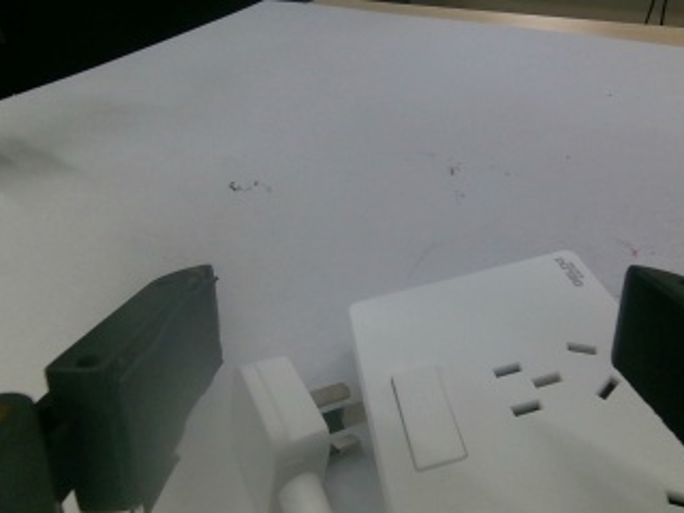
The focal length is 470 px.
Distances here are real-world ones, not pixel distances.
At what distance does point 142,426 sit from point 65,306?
0.189 metres

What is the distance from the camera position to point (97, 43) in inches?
25.93

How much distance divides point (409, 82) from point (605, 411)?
29.9 centimetres

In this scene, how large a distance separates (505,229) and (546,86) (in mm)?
161

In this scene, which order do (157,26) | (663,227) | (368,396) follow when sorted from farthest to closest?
(157,26), (663,227), (368,396)

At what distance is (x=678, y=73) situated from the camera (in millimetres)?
297

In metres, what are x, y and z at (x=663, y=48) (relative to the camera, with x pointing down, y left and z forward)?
(-0.157, -0.241, 0.330)

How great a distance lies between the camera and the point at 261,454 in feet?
0.411

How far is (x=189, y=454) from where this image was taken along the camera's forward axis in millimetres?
159

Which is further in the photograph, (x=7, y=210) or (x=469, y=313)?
(x=7, y=210)

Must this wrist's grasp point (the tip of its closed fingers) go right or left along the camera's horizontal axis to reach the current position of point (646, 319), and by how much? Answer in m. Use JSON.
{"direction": "right", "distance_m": 0.037}

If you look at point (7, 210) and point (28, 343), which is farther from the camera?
point (7, 210)

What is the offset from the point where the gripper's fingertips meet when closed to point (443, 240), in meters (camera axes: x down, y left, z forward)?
(-0.014, -0.031, 0.104)

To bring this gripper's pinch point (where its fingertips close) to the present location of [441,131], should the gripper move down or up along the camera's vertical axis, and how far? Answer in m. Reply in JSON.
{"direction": "up", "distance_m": 0.086}

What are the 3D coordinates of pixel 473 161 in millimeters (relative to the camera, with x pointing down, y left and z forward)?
(-54, -75, 261)

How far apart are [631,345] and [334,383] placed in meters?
0.107

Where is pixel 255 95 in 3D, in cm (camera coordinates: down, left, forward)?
(-13.5, 7.1, 39.2)

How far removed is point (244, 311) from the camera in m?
0.205

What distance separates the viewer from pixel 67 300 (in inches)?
9.13

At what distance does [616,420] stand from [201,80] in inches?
17.12

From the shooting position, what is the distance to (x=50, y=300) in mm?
234

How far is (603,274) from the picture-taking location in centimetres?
18.2

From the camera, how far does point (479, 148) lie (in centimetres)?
27.0

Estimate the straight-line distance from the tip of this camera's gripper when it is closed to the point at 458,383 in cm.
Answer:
4.0

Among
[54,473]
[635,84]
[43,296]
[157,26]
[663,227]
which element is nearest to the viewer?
[54,473]

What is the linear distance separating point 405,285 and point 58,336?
15.4 centimetres

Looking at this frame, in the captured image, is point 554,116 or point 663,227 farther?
point 554,116
